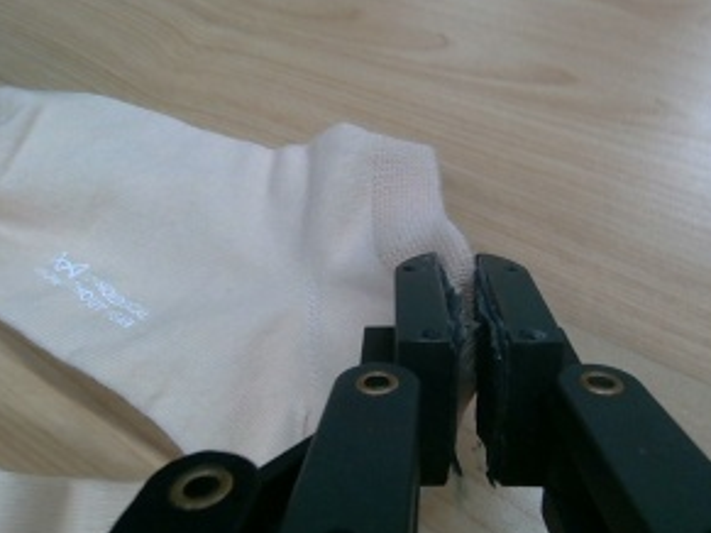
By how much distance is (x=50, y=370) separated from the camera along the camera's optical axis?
0.141 metres

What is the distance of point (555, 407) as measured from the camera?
2.72 inches

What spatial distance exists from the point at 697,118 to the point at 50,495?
0.670ft

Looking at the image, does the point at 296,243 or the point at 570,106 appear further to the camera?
the point at 570,106

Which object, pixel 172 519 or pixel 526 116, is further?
pixel 526 116

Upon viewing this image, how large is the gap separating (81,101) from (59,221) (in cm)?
4.5

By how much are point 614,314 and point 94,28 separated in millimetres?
233

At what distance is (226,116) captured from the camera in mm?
194

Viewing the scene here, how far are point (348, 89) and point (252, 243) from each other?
0.084m

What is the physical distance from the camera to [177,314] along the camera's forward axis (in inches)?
5.08

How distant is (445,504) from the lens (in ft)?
0.374

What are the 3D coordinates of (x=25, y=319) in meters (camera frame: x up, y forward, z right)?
(-0.013, 0.141, -0.081)

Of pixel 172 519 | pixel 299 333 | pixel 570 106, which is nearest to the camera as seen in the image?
pixel 172 519

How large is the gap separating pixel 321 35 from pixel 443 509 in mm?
179

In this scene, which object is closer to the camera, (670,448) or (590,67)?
(670,448)

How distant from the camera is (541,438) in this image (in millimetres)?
74

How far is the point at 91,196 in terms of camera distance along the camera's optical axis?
0.152m

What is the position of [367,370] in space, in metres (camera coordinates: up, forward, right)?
(-0.014, 0.073, 0.002)

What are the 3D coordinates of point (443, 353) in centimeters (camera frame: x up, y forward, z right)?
(-1.3, 7.6, 1.3)

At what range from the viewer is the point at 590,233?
5.78 inches

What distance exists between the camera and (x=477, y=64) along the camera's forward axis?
0.193 m

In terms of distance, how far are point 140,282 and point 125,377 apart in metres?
0.028

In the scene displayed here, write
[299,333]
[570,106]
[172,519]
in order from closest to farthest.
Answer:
[172,519] < [299,333] < [570,106]
